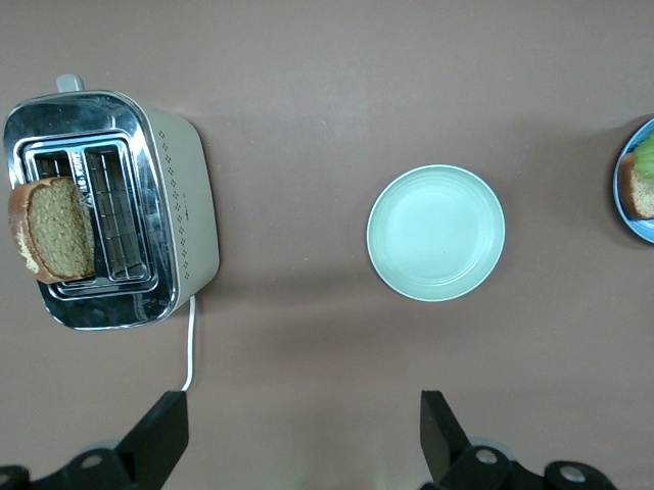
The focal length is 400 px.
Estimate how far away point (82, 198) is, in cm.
41.1
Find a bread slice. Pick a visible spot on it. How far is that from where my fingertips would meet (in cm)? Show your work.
Where the fingertips would meet: pixel (305, 399), depth ≈ 16.4 cm
Bread slice: pixel (48, 219), depth ≈ 38.5 cm
Forward = object depth - fingertip depth = 38.5 - 16.4 = 22.1 cm
Right of the fingertips ≈ -26.6 cm
Down from the fingertips ≈ -9.1 cm
Total distance = √(forward² + right² + down²) = √(22.1² + (-26.6)² + (-9.1)²) = 35.8 cm
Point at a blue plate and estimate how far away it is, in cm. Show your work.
Pixel: (436, 219)
Opposite edges: (367, 232), (504, 232)
Size in pixels = 504 - 367 = 137 px
Physical size ≈ 19.8 cm
Distance from the camera = focal length · physical size / size in pixels = 400 · 19.8 / 137 = 57.8 cm
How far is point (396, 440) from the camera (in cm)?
65.2
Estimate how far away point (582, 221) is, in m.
0.585
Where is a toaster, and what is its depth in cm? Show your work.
Pixel: (133, 157)
Opposite edges: (89, 91), (144, 323)
Size in pixels = √((144 - 89)² + (323 - 91)²) = 238 px
Physical size ≈ 24.5 cm
Distance from the camera = focal length · physical size / size in pixels = 400 · 24.5 / 238 = 41.2 cm
